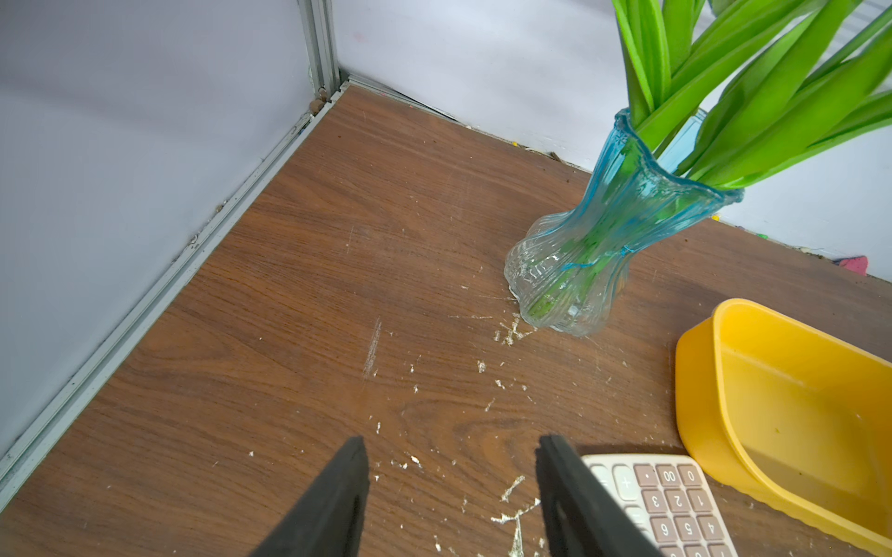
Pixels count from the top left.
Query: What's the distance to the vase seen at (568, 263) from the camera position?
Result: 265 mm.
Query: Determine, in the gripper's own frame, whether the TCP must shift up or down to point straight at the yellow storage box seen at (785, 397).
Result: Down.
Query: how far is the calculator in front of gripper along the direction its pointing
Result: 96 mm.
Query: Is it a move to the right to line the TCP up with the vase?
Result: Yes.
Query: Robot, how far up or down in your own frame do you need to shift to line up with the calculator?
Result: 178 mm down.
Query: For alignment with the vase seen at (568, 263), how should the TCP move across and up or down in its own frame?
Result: 102 mm right and 24 mm down.
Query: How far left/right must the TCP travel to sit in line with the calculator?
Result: 175 mm right.
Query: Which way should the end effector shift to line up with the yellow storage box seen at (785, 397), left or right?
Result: Right.
